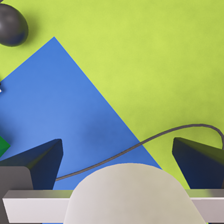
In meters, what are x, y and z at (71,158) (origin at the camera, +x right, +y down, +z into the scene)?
(-0.045, 0.052, 0.167)

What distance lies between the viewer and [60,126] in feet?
0.544

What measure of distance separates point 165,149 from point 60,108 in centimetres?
12.3

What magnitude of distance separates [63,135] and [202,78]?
0.162m

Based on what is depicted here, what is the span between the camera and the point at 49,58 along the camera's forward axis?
0.539 ft

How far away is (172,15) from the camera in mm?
169

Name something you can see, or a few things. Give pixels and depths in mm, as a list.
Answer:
- ball (6, 24): 130 mm

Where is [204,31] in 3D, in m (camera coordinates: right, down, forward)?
(0.098, -0.086, 0.170)

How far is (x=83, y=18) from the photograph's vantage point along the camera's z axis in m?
0.165

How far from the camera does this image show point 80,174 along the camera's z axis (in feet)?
0.548

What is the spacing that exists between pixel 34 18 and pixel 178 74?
170 mm

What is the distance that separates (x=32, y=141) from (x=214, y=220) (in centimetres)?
16.5

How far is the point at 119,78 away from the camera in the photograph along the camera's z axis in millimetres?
168

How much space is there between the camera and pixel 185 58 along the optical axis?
0.556ft

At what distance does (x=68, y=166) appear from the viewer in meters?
0.167
